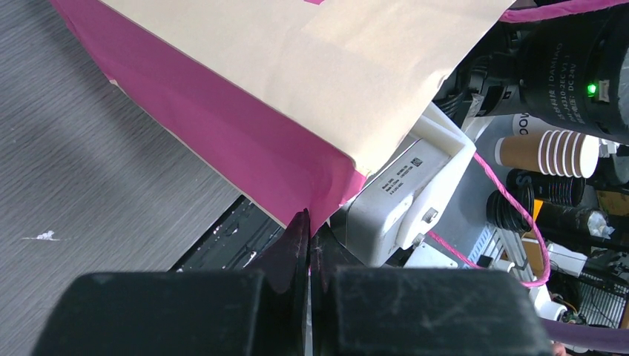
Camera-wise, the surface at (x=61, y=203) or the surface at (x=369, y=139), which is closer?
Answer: the surface at (x=369, y=139)
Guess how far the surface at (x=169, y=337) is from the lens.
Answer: 1.2in
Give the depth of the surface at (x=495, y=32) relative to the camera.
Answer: 6.2in
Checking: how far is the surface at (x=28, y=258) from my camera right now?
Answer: 10.2in
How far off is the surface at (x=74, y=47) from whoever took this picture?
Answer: 10.3in
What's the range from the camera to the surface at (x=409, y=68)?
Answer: 3.5in
